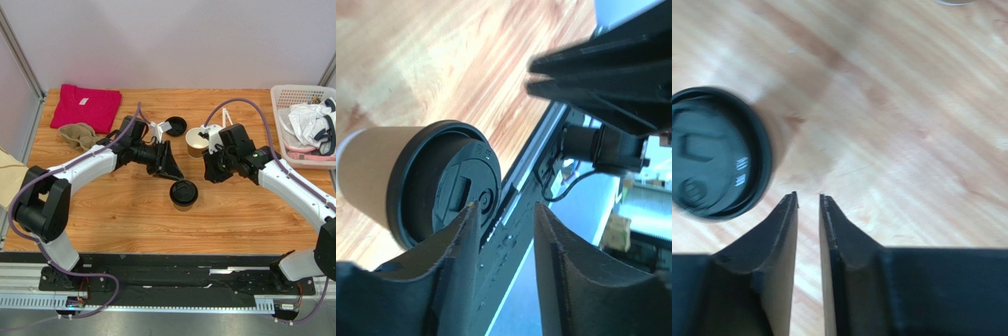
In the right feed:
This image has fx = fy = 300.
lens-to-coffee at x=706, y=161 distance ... 7 in
